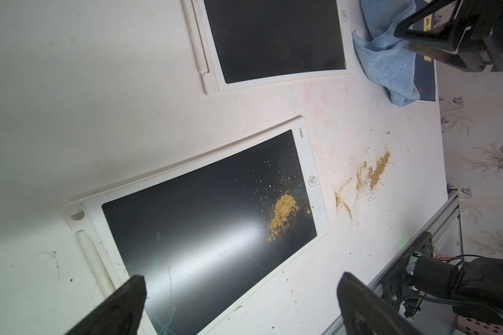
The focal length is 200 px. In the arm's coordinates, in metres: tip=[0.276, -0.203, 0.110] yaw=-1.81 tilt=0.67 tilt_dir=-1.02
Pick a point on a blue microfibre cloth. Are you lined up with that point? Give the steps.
Blue microfibre cloth: pixel (386, 57)
Where the gripper would land, going straight down: (189, 228)
Offset right in the image ≈ 0.302 m
Offset up in the image ≈ 0.214 m
Image right, in the arm's axes = (cos(yaw), sin(yaw)) = (cos(-1.81), sin(-1.81)) = (-0.237, -0.972)
Image up, in the arm's axes = (-sin(yaw), cos(yaw)) = (0.972, -0.237)
Move = offset right × image right + offset up × image up = 0.302 × (-0.237, -0.972) + 0.214 × (0.972, -0.237) = (0.136, -0.344) m
New position = tip + move = (0.276, -0.203) + (0.136, -0.344) = (0.412, -0.547) m
Length of the move = √(0.136² + (-0.344)²) = 0.370 m
Lined up (within 0.02 m)? 0.370 ≥ 0.02, so no
